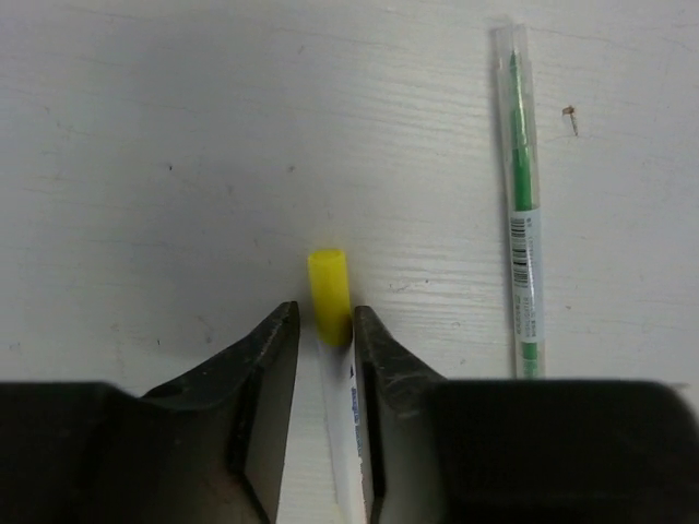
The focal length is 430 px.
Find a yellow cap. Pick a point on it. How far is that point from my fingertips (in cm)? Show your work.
Where the fingertips would meet: at (325, 314), depth ≈ 14.9 cm
Yellow cap: at (329, 262), depth ≈ 13.6 cm
Forward = object depth - fingertip depth = 13.6 - 14.9 = -1.3 cm
Right of the fingertips ≈ 0.2 cm
Down from the fingertips ≈ -1.8 cm
Distance = sqrt(forward^2 + right^2 + down^2) = sqrt((-1.3)^2 + 0.2^2 + (-1.8)^2) = 2.2 cm
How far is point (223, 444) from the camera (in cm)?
6.3
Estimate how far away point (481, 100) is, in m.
0.128
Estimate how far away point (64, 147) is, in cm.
12.6
